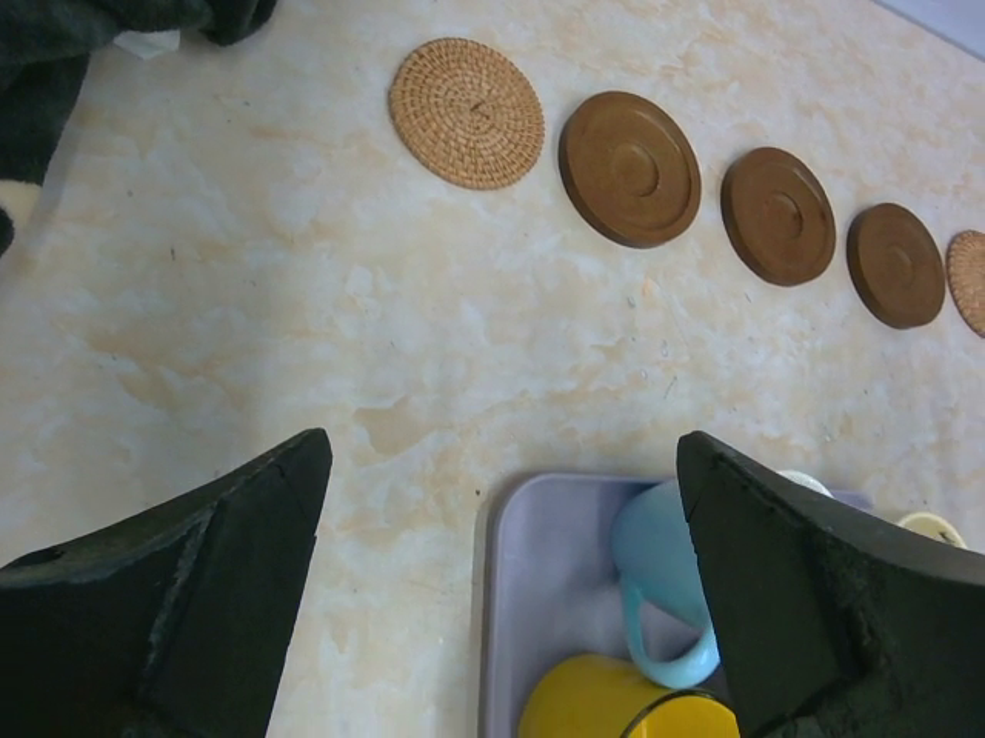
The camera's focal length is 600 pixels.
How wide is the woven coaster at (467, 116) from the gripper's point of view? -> Maybe 95 millimetres.
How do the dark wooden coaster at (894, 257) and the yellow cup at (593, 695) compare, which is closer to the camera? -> The yellow cup is in front.
